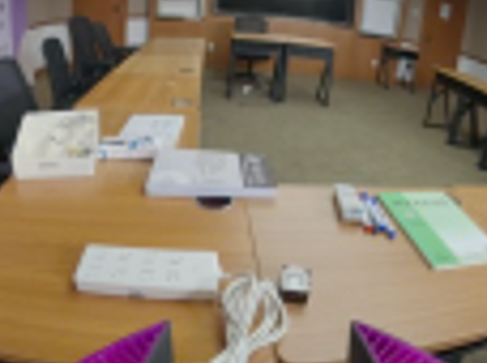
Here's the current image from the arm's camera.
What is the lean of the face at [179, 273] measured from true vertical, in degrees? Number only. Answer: 88
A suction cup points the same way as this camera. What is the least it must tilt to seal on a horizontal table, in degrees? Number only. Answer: 63
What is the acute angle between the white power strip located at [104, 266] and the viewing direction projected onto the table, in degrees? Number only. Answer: 85
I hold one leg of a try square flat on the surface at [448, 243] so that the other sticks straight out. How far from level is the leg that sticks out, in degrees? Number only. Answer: 88
